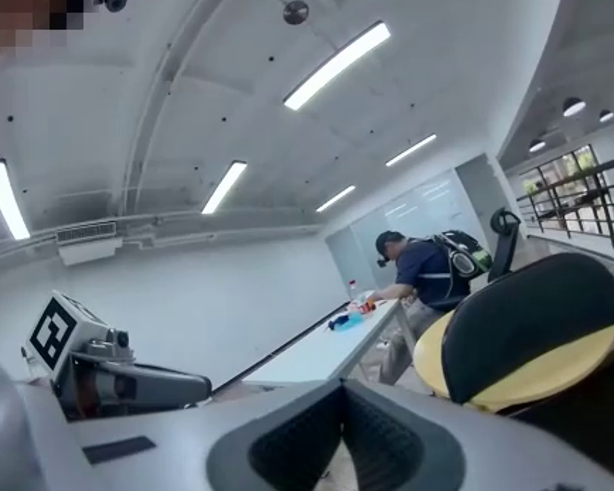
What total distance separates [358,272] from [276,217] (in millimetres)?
2805

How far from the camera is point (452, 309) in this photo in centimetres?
105.2

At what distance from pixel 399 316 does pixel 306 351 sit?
0.611 meters

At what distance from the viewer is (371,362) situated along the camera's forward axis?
2030 millimetres

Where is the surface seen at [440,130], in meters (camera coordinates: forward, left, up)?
(4.269, -3.070, 2.895)

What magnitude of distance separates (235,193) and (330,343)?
4.461 meters

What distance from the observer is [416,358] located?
524 millimetres

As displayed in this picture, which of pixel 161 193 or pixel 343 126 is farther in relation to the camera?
pixel 343 126

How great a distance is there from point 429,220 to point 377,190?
5.419 feet

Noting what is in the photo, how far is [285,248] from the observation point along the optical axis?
19.068 feet

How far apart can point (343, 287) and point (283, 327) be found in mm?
2646

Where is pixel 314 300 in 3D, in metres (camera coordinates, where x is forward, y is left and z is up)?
(5.588, -0.189, -1.478)

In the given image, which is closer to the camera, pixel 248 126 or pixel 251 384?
pixel 251 384

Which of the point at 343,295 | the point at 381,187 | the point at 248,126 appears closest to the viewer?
the point at 248,126

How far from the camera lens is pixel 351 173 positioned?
19.590 feet

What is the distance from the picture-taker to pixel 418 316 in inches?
47.91

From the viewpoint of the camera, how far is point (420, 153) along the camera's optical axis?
467.4cm

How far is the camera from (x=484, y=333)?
0.298 m

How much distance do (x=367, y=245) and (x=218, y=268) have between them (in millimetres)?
3832

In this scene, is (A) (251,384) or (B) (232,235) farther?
(B) (232,235)

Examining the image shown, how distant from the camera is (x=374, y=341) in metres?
0.854

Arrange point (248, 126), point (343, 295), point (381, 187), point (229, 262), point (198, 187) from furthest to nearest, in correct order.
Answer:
point (343, 295)
point (381, 187)
point (229, 262)
point (198, 187)
point (248, 126)

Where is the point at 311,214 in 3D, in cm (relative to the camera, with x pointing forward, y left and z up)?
(656.0, -14.2, 95.4)
